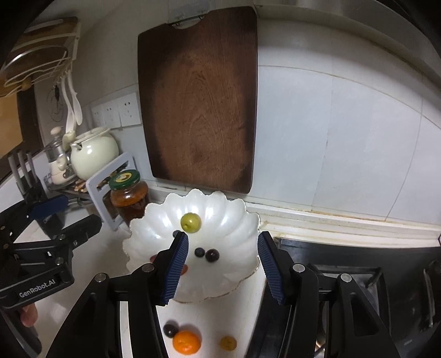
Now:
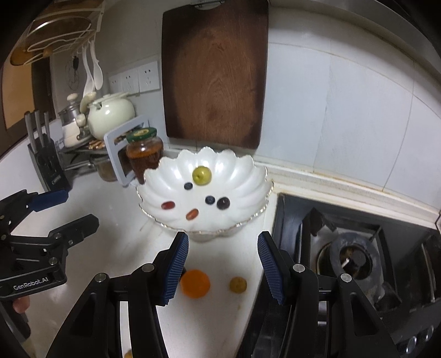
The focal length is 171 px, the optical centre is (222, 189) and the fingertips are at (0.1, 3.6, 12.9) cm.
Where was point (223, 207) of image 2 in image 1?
[212, 260]
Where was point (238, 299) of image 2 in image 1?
[230, 354]
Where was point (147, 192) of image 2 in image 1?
[134, 247]
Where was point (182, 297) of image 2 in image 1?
[174, 352]
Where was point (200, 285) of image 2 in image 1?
[190, 344]
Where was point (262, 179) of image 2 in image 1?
[254, 228]
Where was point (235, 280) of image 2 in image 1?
[224, 341]
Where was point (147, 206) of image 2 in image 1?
[135, 263]
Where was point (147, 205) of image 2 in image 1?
[134, 262]
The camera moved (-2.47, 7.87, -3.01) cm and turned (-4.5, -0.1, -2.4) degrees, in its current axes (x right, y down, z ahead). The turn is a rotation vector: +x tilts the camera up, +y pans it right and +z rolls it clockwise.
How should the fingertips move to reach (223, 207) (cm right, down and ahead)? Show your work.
Match in image 1: (212, 260)
Lens distortion: too large to triangulate
Depth by eye ≈ 35.1 cm
Right of the camera = (x − centre x) × depth / focal length = (223 − 222) × 35.1 / 171 = 0.2 cm
Down from the camera = (y − centre y) × depth / focal length = (207 − 189) × 35.1 / 171 = 3.7 cm
From the fingertips = (right, down, depth) − fingertips = (0.2, 3.7, 35.1) − (0.1, 3.6, 12.9) = (0.1, 0.1, 22.2) cm
Between the fingers? no
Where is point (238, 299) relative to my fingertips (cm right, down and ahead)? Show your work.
Match in image 1: (230, 354)
Lens distortion: too large to triangulate
Depth by eye ≈ 21.7 cm
Right of the camera ≈ 2.4 cm
Down from the camera ≈ 16.6 cm
From the fingertips = (right, down, depth) − fingertips = (2.4, 16.6, 21.7) − (0.1, 3.6, 12.9) = (2.3, 13.0, 8.8) cm
Between the fingers? no
